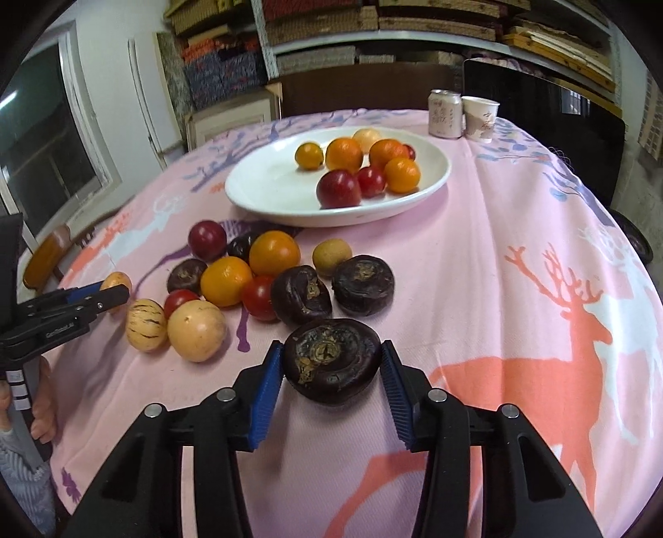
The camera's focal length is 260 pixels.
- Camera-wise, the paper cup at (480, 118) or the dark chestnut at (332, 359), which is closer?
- Pretty sure it's the dark chestnut.
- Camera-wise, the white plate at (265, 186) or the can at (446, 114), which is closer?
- Pretty sure it's the white plate.
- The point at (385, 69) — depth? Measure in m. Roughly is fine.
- It's 0.82 metres away.
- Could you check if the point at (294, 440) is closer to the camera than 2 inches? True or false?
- false
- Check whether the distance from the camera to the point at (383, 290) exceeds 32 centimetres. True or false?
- false
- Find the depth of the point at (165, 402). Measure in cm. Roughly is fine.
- 13 centimetres from the camera.
